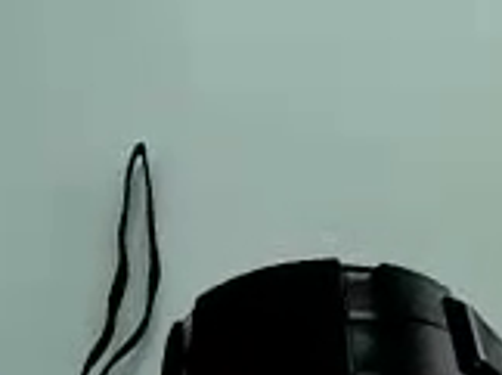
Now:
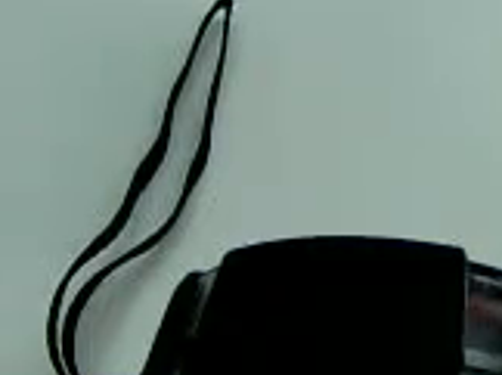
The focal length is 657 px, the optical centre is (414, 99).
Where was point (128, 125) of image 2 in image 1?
[89, 260]
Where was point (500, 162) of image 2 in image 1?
[388, 213]
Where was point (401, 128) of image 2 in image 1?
[303, 209]
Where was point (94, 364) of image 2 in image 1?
out of view
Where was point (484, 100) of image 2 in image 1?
[367, 169]
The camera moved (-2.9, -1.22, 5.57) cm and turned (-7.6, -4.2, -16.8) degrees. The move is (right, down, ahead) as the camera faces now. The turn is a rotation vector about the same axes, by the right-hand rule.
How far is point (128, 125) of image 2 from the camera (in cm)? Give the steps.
In image 1: (89, 260)
Lens distortion: too large to triangulate
Depth by eye ≈ 20.0 cm
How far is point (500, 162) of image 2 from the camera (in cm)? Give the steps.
In image 1: (388, 213)
Lens distortion: small
Corrected for the turn = (388, 213) rotated by (7.6, 4.2, 16.8) degrees = (417, 121)
Disparity in x = 417 − 500 = -83 px
Pixels from centre = 417 − 414 = 3 px
Depth = (focal length × move right − pixels from centre × move ahead) ÷ disparity = (657 × (-2.9) − 3 × 5.57) ÷ (-83) = (-1905.3 − 16.71) ÷ (-83) = -1922.01 ÷ (-83) = 23.2 cm
